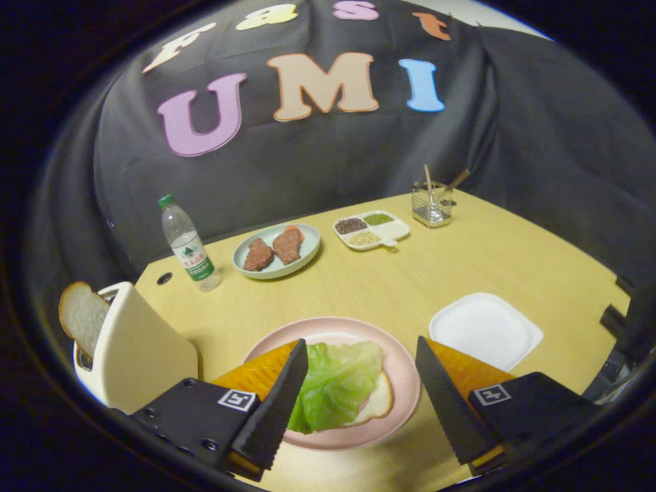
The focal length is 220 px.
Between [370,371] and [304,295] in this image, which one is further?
[304,295]

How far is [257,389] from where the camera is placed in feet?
0.262

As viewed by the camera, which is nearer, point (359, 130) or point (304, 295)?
point (304, 295)

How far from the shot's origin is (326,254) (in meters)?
0.488

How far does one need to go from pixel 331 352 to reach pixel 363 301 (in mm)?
128

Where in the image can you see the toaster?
[136,352]

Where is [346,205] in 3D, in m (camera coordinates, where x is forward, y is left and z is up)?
(0.829, -0.068, 0.176)

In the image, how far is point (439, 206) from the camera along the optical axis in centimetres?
49.9

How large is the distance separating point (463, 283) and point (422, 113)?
0.785m

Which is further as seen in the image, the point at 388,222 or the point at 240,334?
the point at 388,222

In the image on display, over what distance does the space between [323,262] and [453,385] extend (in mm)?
398

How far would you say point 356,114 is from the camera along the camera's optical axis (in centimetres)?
65.8

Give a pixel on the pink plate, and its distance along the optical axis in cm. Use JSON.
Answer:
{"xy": [399, 373], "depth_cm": 19.7}

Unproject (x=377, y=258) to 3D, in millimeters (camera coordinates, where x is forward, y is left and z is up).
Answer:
(441, -99, -29)

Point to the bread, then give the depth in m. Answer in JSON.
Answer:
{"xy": [378, 404], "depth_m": 0.165}

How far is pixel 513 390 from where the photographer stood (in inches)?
1.75

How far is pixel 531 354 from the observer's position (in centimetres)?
16.2

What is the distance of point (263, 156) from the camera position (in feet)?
2.211

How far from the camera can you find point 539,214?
2.296 feet

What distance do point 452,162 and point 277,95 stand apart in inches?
29.91
